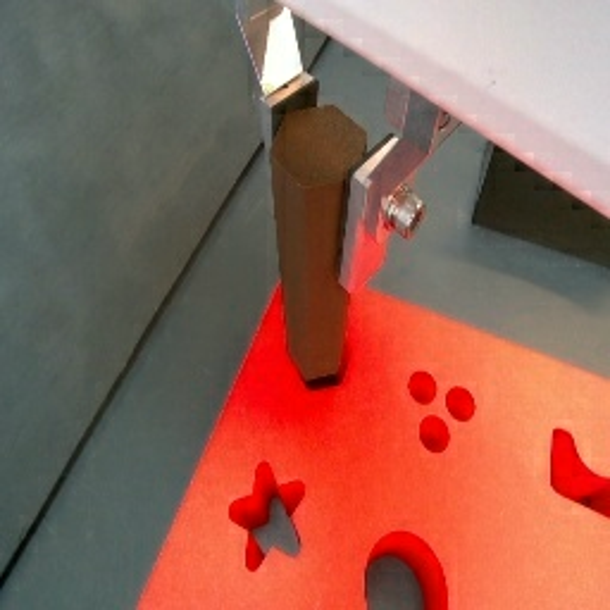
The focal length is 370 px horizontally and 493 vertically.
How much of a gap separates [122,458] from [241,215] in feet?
0.591

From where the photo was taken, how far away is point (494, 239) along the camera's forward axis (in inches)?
12.12

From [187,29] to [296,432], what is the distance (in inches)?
11.50

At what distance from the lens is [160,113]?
0.311m

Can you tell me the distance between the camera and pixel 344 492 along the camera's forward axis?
0.181 meters

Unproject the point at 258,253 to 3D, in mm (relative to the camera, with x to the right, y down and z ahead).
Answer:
(-34, -35, 320)

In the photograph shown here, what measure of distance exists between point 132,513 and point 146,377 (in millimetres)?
72

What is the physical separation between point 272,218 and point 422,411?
19.5cm

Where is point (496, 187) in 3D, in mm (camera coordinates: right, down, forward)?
(154, -70, 287)

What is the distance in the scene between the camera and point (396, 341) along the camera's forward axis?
216mm

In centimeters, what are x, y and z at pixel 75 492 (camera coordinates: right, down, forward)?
(-14.6, 9.0, 24.2)

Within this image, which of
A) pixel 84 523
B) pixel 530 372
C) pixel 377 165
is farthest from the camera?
pixel 84 523

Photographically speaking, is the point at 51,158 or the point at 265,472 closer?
the point at 265,472

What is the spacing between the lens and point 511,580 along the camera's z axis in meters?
0.160

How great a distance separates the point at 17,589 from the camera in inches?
8.63

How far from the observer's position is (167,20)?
324 millimetres

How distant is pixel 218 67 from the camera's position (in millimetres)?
351

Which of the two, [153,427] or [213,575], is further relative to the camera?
[153,427]

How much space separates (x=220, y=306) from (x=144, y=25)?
189 millimetres

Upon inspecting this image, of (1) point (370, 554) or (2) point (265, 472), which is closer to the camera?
(1) point (370, 554)

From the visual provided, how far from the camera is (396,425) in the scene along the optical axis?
0.194 metres

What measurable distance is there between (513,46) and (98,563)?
0.878ft

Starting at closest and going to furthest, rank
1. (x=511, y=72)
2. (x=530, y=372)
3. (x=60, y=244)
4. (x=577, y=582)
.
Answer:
(x=511, y=72) < (x=577, y=582) < (x=530, y=372) < (x=60, y=244)
